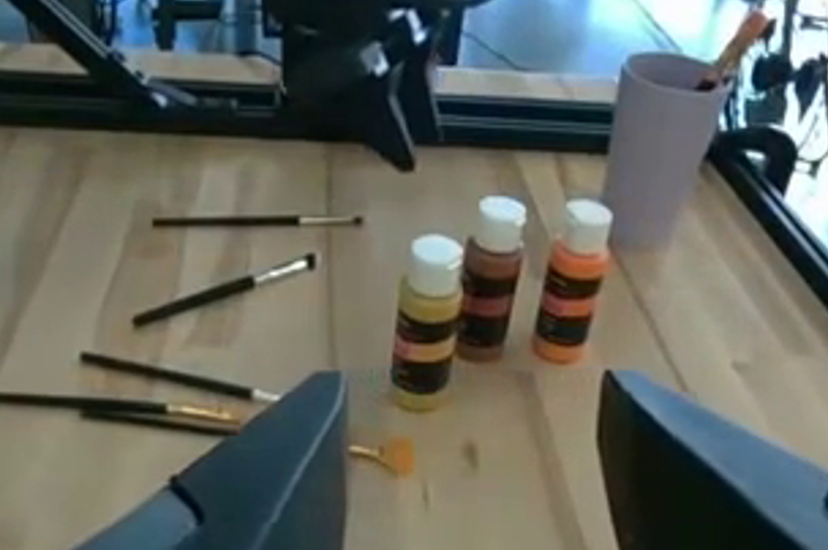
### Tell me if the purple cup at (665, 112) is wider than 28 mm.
Yep.

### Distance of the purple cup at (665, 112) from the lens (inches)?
23.9 in.

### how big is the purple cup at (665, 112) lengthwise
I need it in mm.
143 mm.

